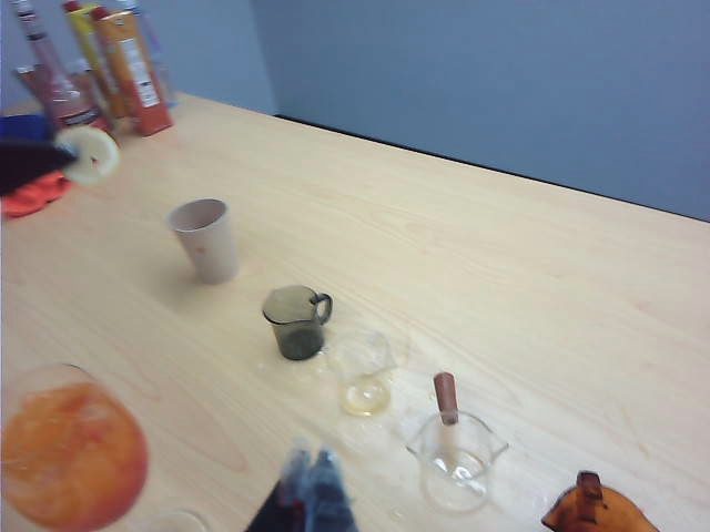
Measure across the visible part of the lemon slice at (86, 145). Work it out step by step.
Physical size: about 4.5 cm
Edges: (82, 127), (95, 181)
Size in the image = sqrt((95 - 82)^2 + (181 - 127)^2) = 56 px
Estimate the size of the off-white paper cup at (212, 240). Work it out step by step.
Physical size: about 11.0 cm
Edges: (189, 202), (234, 276)
Size in the image = sqrt((234 - 189)^2 + (276 - 202)^2) = 87 px
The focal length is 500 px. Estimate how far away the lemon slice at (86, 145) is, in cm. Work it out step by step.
Distance from the camera = focal length * physical size / size in the image = 500 * 4.5 / 56 = 40.2 cm
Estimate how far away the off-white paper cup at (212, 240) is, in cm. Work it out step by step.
Distance from the camera = focal length * physical size / size in the image = 500 * 11.0 / 87 = 63.2 cm
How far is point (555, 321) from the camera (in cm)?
54.8
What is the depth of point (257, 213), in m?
0.782
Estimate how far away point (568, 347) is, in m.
0.519
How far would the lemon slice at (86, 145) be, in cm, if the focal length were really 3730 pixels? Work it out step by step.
Distance from the camera = focal length * physical size / size in the image = 3730 * 4.5 / 56 = 299.7 cm
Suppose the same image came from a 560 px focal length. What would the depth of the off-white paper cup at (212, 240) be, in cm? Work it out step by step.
Distance from the camera = focal length * physical size / size in the image = 560 * 11.0 / 87 = 70.8 cm
